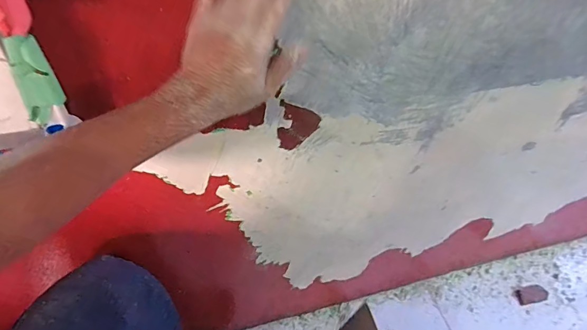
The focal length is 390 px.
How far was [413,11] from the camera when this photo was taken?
0.438 m

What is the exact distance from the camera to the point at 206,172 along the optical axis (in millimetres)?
536

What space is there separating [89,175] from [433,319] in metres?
0.981

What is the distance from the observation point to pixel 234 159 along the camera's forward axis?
533 millimetres

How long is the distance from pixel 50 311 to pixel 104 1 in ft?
1.261

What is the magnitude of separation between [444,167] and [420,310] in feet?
1.730

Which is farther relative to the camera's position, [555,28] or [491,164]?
[491,164]

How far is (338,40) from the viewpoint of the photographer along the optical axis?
436mm

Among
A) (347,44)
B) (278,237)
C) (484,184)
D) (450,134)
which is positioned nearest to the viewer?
(347,44)

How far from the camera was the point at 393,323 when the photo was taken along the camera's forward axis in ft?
3.373

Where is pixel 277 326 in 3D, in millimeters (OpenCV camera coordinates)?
(-41, 411, 1003)

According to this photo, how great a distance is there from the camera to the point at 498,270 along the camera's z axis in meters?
1.152

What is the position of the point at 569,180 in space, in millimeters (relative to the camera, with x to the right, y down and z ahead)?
(609, 33, 870)

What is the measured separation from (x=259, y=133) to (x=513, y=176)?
0.570 metres

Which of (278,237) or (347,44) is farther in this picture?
(278,237)

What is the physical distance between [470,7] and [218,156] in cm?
35.2

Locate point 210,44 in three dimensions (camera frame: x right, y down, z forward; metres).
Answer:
(-0.074, -0.107, 0.352)

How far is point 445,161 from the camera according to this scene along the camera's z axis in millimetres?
687

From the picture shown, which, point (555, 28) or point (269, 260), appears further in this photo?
point (269, 260)

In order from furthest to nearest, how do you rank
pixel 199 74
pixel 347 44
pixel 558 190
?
1. pixel 558 190
2. pixel 347 44
3. pixel 199 74

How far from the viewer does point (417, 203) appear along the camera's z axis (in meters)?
0.772

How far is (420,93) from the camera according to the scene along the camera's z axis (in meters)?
0.541

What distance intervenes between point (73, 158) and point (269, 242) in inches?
17.81
